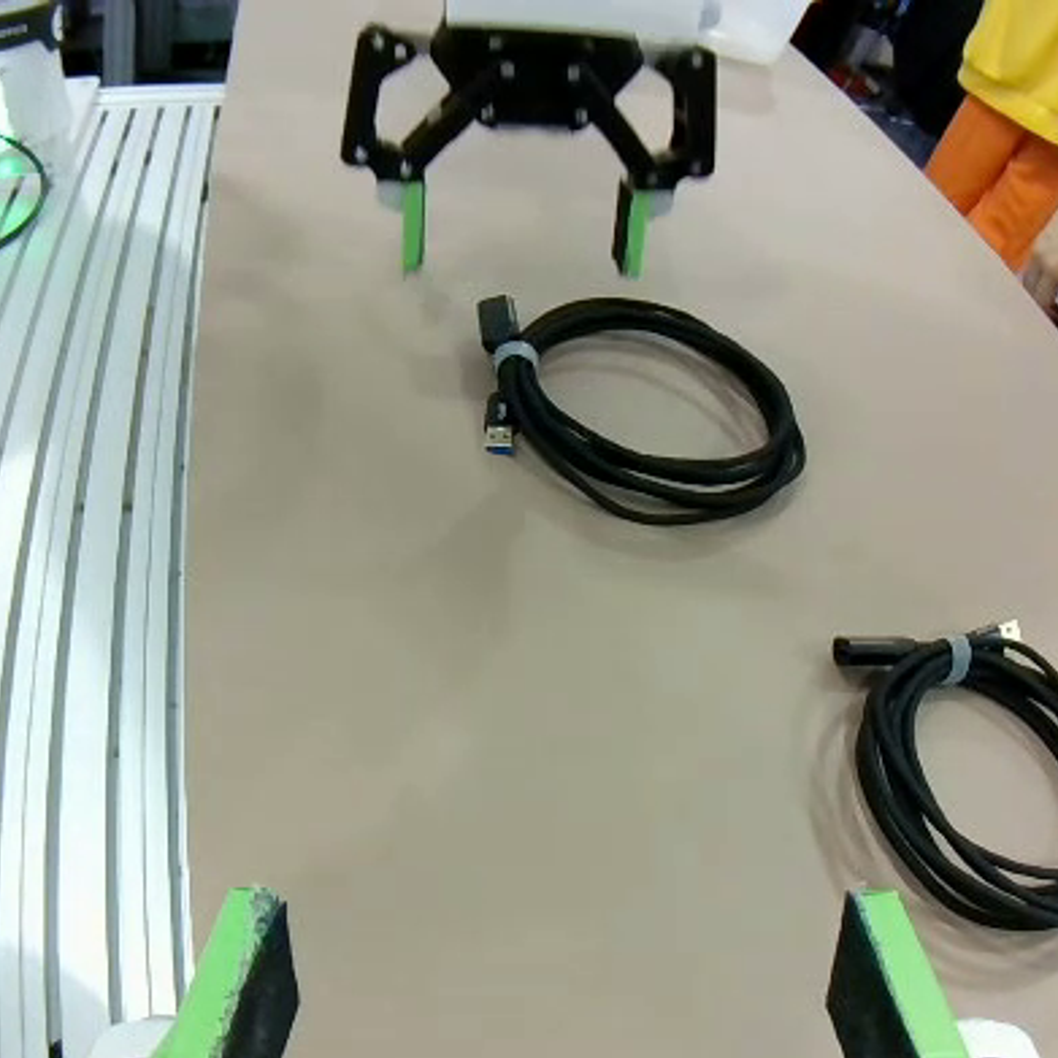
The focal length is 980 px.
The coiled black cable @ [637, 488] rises 19 mm from the tabletop.
